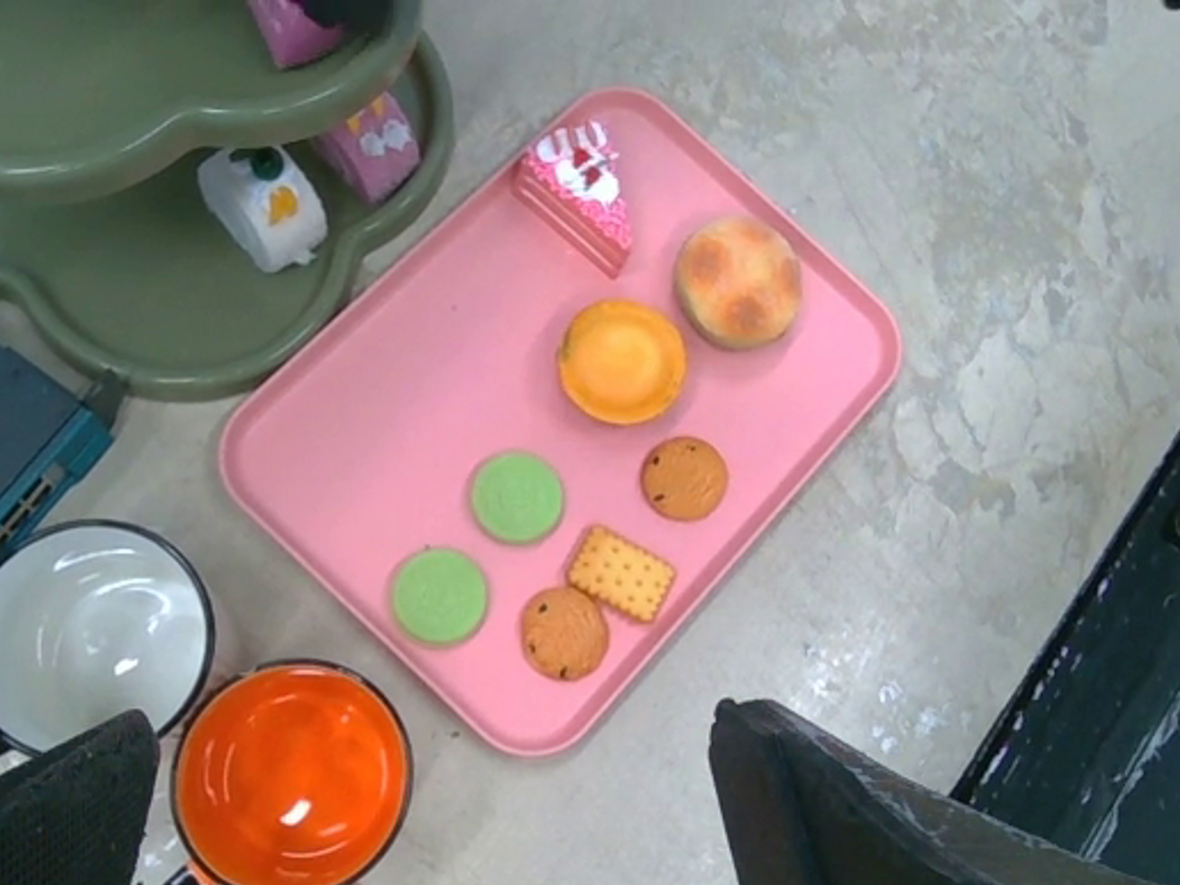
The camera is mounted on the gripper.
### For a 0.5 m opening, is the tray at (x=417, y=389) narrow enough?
yes

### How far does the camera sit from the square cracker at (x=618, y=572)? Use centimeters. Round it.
47

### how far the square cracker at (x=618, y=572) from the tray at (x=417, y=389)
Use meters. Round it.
0.13

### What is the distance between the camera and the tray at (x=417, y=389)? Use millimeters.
481

